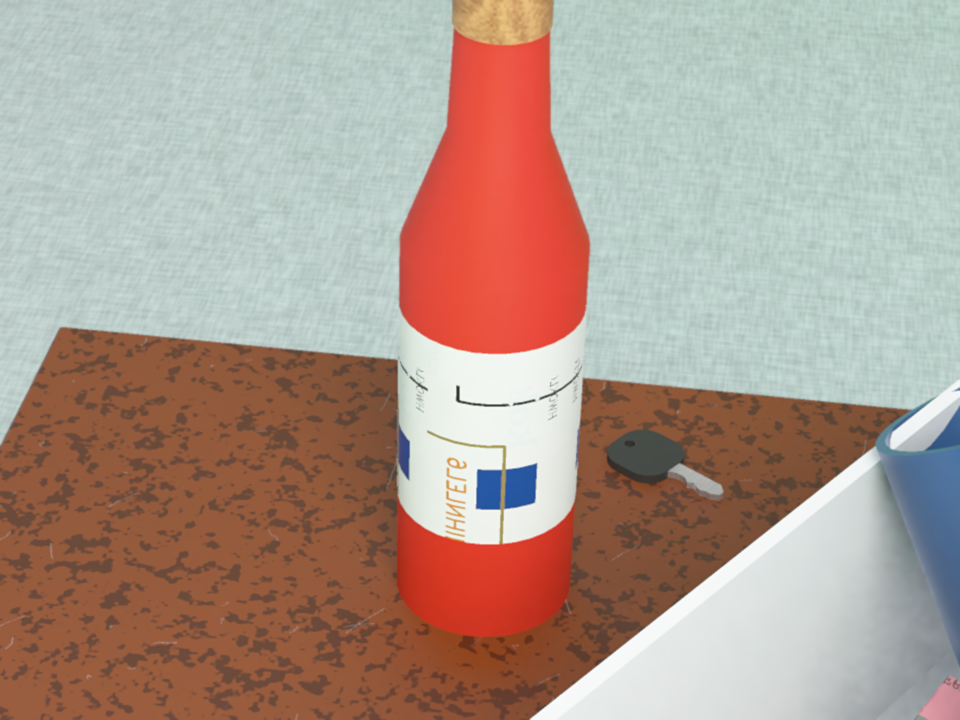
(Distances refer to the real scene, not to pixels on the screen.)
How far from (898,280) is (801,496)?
1637 mm

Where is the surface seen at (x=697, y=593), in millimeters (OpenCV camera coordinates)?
(58, 63, 652)

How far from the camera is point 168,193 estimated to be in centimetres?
259.3

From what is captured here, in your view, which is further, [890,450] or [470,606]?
[470,606]

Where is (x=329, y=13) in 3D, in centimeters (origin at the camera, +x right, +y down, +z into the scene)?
(-18.3, -42.1, 295.3)

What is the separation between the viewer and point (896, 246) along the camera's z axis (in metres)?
2.541

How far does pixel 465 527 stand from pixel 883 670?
141 mm

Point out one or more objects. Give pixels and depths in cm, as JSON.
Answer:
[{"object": "key", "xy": [657, 462], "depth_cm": 89.4}]

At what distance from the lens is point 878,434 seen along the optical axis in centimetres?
91.8

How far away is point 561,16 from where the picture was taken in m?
2.962

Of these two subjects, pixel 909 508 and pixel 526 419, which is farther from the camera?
pixel 526 419

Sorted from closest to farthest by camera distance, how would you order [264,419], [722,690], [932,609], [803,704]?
[722,690]
[803,704]
[932,609]
[264,419]

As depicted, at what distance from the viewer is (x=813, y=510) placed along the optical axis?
0.683 meters

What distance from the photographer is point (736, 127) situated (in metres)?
2.744

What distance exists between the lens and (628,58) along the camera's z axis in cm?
287.5

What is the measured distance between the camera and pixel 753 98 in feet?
9.191

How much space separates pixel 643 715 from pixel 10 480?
32.0 cm

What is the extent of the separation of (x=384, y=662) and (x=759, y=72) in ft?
6.977
